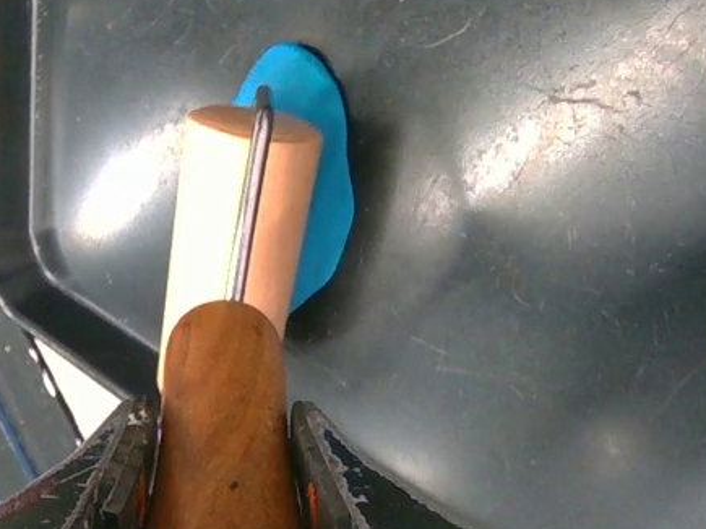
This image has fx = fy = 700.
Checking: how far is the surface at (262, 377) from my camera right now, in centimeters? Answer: 14 cm.
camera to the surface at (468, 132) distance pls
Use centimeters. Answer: 21 cm.
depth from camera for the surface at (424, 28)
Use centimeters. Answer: 21 cm.
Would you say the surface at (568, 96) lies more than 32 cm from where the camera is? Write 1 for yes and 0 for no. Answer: 0
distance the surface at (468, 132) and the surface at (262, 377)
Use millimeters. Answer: 102 mm.
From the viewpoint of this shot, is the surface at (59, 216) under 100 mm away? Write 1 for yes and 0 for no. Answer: 0
